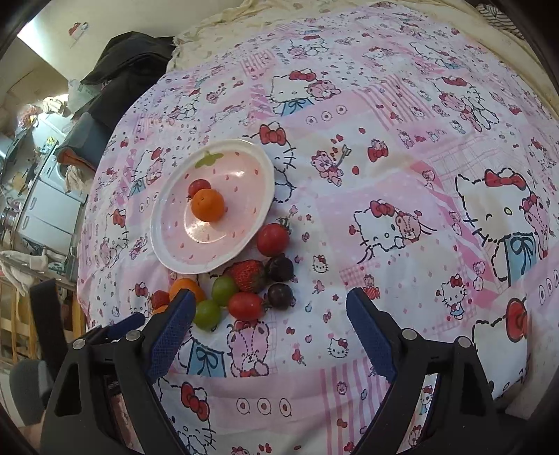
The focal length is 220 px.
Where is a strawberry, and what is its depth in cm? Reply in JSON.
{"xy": [249, 275], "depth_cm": 19.9}
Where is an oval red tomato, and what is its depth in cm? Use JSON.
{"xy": [272, 237], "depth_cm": 20.9}
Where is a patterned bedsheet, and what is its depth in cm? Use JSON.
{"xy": [414, 157], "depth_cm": 18.3}
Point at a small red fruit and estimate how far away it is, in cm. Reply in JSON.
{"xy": [201, 183], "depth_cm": 28.0}
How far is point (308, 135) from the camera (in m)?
0.250
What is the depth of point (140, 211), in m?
0.338
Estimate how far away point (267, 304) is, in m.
0.200
